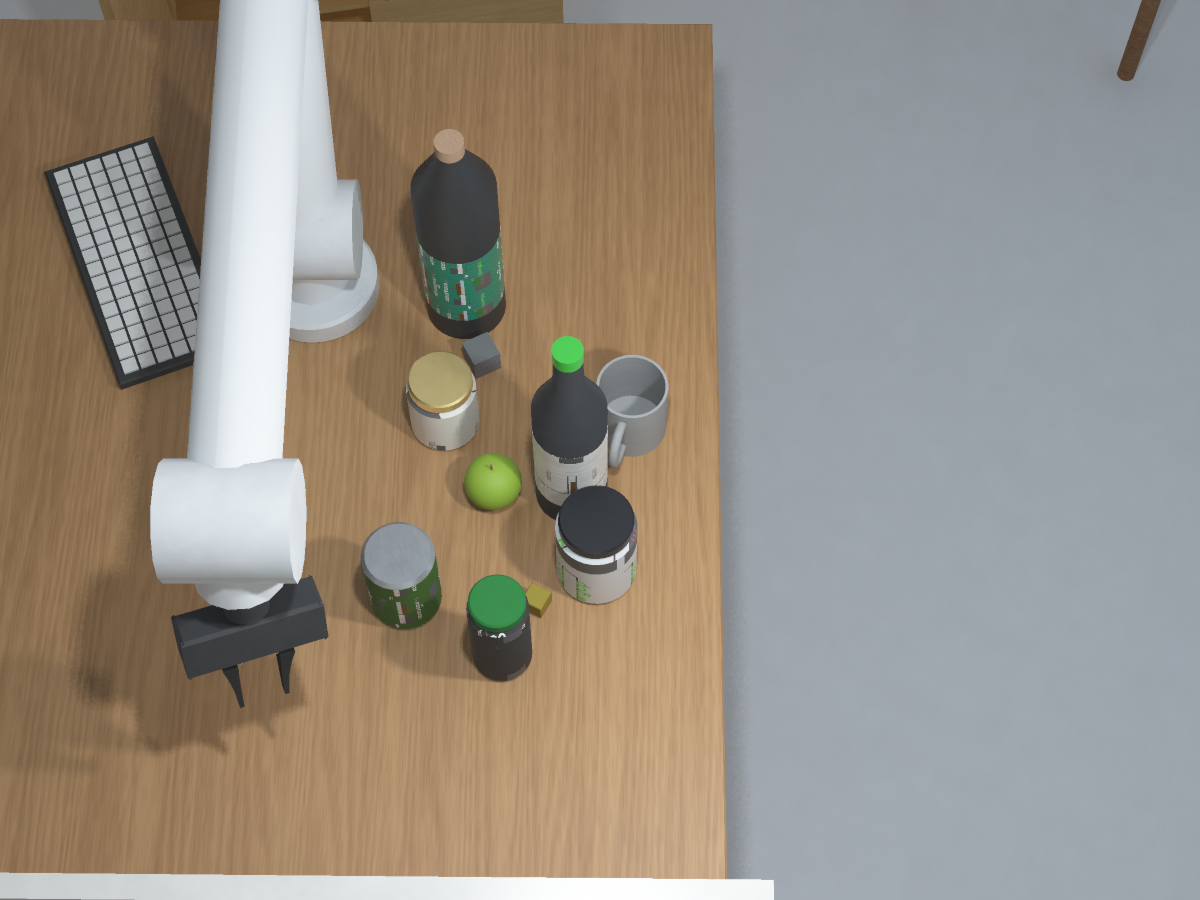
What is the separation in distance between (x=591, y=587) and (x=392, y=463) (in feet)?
0.90

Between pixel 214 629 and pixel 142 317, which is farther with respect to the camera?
pixel 142 317

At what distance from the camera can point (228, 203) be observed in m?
1.94

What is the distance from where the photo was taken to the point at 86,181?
2.48 m

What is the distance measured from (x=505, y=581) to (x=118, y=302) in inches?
23.63

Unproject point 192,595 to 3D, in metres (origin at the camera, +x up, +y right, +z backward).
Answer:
(-0.151, -0.422, -2.265)

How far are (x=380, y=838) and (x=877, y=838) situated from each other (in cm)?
100.9

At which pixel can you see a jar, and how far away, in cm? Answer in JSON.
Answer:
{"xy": [442, 400], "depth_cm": 225.8}

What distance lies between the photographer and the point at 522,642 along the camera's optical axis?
2152mm

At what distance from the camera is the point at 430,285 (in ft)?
7.65

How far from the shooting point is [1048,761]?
3001 mm

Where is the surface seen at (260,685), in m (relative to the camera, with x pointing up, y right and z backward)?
(-0.239, -0.345, -2.219)

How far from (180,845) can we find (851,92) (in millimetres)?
1867

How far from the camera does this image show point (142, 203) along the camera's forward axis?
2467 mm

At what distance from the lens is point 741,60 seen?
3.55m

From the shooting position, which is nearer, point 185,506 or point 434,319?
point 185,506

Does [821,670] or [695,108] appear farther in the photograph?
[821,670]

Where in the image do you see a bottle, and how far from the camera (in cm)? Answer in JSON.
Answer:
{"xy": [568, 429], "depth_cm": 212.6}

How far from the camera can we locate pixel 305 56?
7.010ft
